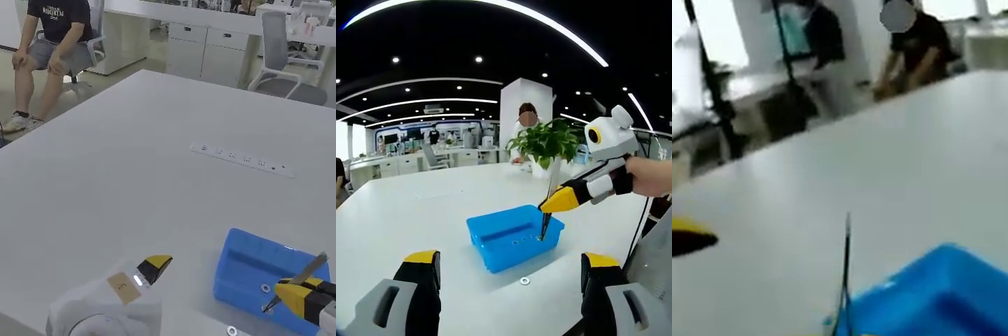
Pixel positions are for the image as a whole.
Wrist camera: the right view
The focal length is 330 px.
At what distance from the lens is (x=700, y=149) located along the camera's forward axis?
2122 mm

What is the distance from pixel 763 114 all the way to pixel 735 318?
247.7 centimetres

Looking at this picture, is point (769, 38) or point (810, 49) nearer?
point (810, 49)

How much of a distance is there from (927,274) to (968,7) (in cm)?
537.2

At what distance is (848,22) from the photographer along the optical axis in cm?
405.5

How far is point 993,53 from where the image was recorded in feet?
8.95

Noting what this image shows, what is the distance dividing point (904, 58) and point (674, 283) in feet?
6.82

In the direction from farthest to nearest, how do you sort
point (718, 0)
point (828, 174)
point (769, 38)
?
point (769, 38) → point (718, 0) → point (828, 174)

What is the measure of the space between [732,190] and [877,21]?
3.27 metres

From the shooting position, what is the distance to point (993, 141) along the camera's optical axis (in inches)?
21.57

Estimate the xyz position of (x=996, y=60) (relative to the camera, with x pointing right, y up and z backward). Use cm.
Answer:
(147.0, 102.0, -275.1)

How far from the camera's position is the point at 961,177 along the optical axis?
460 millimetres

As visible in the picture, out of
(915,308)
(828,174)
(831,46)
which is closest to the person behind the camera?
(915,308)

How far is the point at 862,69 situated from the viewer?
4207 mm

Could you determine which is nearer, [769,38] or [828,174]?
[828,174]

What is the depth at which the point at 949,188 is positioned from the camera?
44.2cm

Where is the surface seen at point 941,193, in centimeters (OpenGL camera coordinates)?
(13.9, -3.4, -43.7)

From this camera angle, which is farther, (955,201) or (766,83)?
(766,83)

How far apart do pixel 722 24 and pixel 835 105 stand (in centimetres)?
226.3

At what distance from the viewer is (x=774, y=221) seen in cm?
47.3

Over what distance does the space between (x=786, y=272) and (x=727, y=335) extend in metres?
0.10

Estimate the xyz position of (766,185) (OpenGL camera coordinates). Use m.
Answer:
(-0.136, -0.032, -0.600)

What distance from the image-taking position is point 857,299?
0.23m
